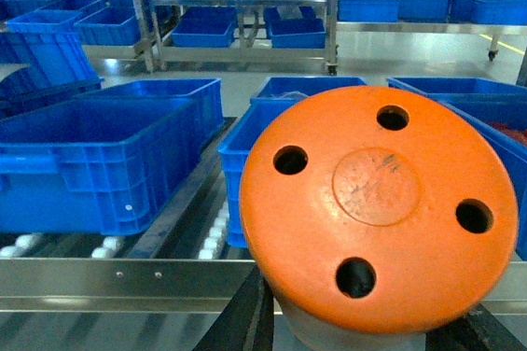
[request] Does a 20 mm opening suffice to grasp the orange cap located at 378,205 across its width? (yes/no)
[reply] No.
